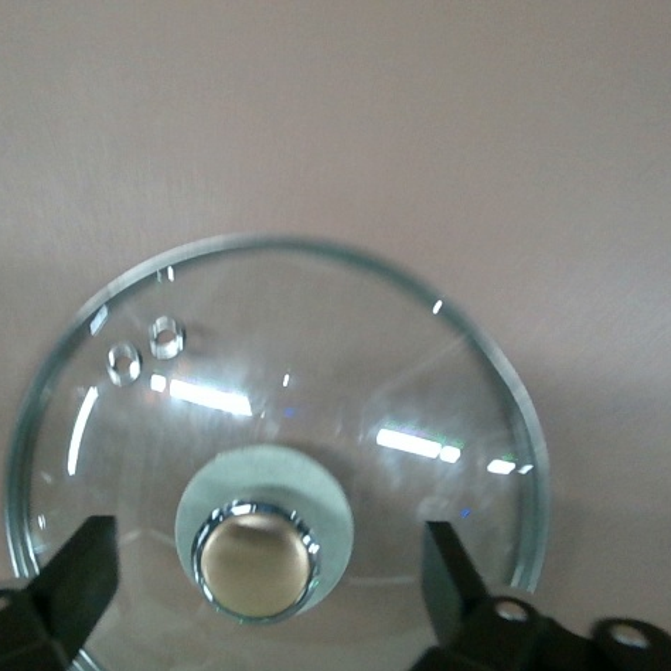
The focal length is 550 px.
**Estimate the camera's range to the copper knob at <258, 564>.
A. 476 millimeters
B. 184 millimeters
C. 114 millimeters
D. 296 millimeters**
B.

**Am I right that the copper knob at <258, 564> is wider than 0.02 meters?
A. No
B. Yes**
B.

